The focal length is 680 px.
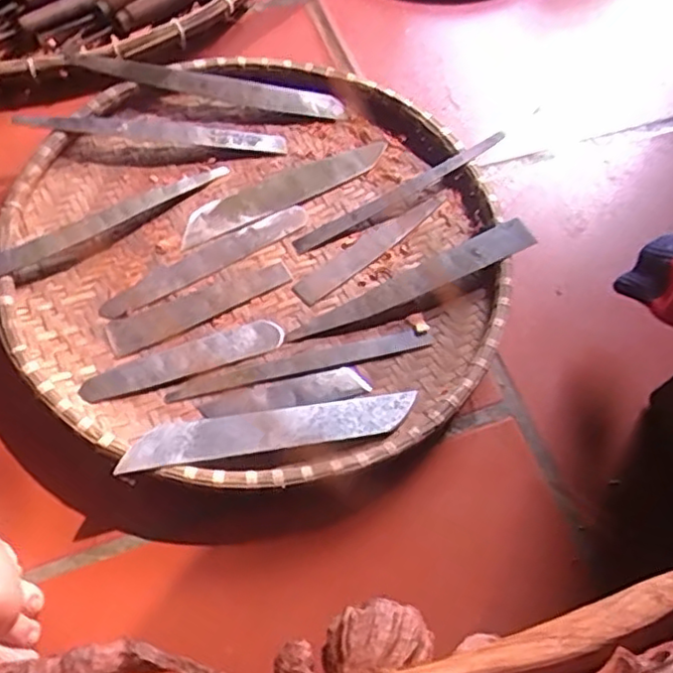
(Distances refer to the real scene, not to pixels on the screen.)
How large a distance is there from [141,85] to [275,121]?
10.3 cm

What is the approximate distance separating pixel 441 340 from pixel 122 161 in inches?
10.61

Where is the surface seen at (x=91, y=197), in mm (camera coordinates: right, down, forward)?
(-177, -101, 490)

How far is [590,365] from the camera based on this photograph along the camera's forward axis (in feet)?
1.537

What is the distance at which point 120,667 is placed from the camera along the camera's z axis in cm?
28.7

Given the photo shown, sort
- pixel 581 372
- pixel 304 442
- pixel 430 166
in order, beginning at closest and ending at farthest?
pixel 304 442 < pixel 581 372 < pixel 430 166

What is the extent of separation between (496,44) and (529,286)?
0.934 ft

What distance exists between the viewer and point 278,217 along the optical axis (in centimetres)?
49.3

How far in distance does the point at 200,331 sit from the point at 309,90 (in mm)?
219

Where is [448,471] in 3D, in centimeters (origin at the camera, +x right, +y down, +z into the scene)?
(7.0, 8.5, 42.4)

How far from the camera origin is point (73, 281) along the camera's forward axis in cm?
46.0

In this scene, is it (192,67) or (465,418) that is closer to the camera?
(465,418)

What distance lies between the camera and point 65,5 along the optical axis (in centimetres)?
53.9

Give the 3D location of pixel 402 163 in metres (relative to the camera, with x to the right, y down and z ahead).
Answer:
(0.051, -0.134, 0.523)

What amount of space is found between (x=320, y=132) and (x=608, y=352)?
0.889 ft

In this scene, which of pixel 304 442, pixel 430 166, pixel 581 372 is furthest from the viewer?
pixel 430 166

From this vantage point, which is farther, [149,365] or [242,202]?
[242,202]

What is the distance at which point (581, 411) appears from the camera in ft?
1.527

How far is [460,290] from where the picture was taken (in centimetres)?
48.0

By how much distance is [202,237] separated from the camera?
484mm

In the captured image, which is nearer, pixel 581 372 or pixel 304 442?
pixel 304 442

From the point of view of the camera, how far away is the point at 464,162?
500 mm

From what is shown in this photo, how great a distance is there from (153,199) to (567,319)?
30.5 centimetres
